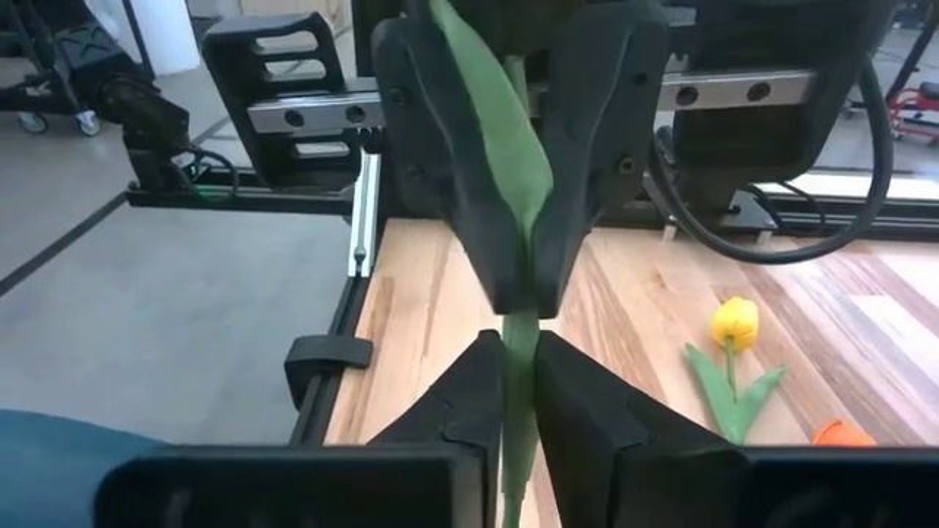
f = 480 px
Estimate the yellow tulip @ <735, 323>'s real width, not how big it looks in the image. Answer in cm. around 3.4 cm
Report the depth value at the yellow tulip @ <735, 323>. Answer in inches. around 14.5 in
